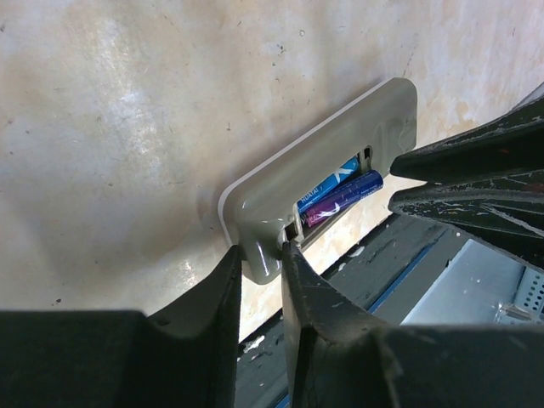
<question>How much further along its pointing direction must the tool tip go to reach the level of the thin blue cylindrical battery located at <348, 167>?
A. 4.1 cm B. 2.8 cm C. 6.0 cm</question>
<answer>A</answer>
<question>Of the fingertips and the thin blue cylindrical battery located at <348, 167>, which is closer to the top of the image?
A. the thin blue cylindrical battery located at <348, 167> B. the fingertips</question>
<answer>A</answer>
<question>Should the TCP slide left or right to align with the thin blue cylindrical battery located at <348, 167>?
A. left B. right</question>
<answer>B</answer>
